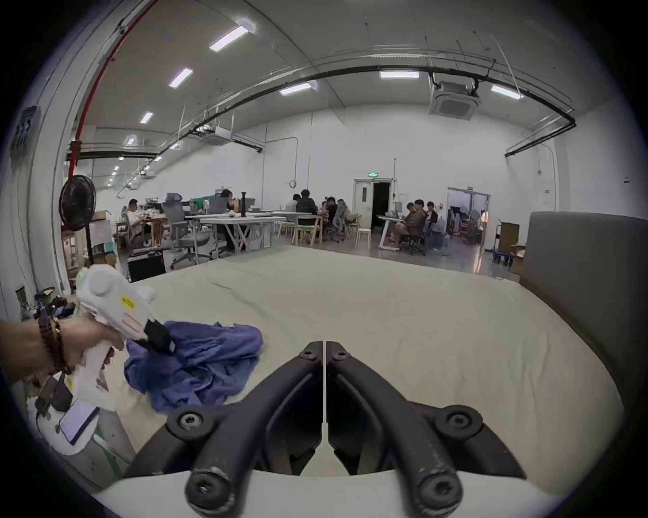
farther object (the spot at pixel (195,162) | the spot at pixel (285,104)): spot at pixel (195,162)
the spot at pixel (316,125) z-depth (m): 6.88
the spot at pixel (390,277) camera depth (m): 0.96
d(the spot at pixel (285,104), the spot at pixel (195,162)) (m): 6.41
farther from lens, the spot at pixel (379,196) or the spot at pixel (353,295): spot at pixel (379,196)
